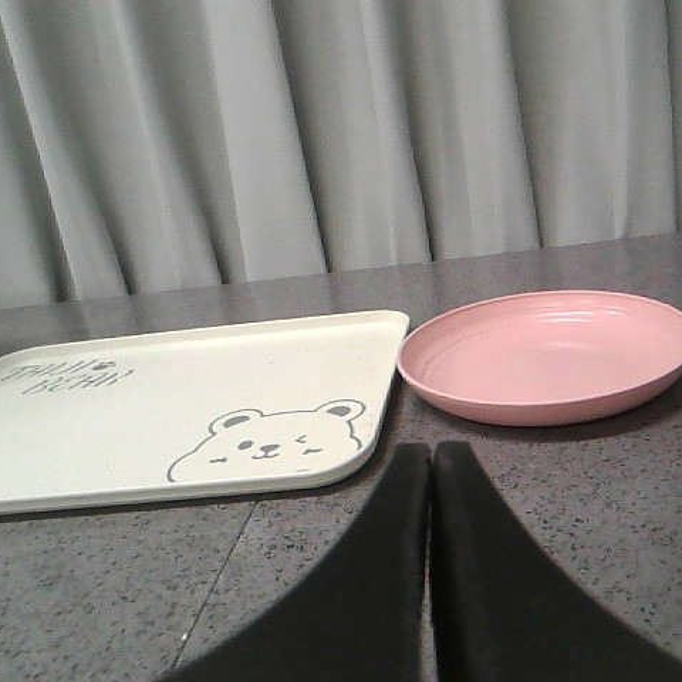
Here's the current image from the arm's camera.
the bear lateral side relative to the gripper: left
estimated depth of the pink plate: 49.7 centimeters
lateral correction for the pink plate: right
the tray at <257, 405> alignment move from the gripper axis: left 11.8 centimeters, down 16.1 centimeters
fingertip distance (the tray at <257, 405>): 38.9 centimeters
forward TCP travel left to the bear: 27.8 centimeters
